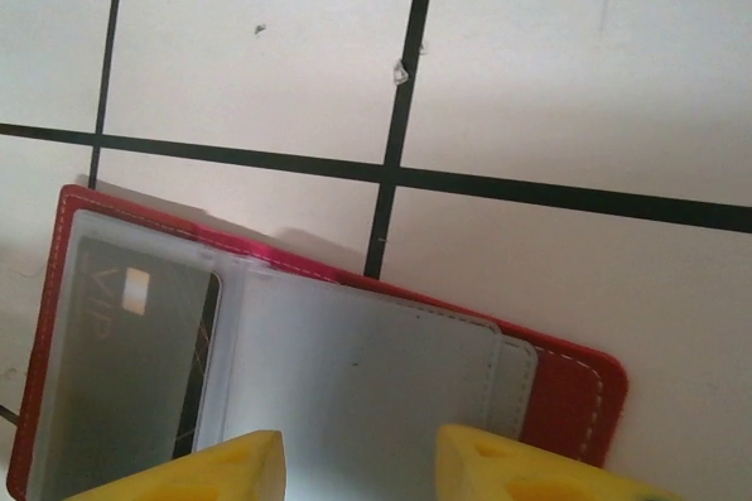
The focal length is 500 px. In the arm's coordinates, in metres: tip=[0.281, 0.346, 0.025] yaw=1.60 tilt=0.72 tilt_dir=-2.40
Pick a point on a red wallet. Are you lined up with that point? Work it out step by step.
Red wallet: at (579, 388)
Spot straight below the gripper: (381, 441)
Error right in the image ≈ 0.037 m
Error up in the image ≈ 0.013 m
Image right, in the arm's axes = (cos(yaw), sin(yaw)) = (cos(1.60), sin(1.60)) = (-0.029, 1.000)
Image up, in the arm's axes = (-sin(yaw), cos(yaw)) = (-1.000, -0.029)
Move = error right · image right + error up · image up = 0.037 · (-0.029, 1.000) + 0.013 · (-1.000, -0.029) = (-0.014, 0.037) m
Target = tip + move = (0.281, 0.346) + (-0.014, 0.037) = (0.267, 0.383) m
Length of the move = √((-0.014)² + 0.037²) = 0.040 m
Lined up (within 0.02 m)? 0.040 ≥ 0.02, so no
